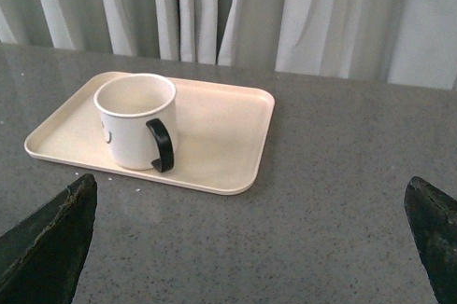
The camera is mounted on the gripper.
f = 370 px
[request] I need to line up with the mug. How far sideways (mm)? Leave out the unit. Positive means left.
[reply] 116
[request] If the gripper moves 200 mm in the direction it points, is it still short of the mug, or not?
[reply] yes
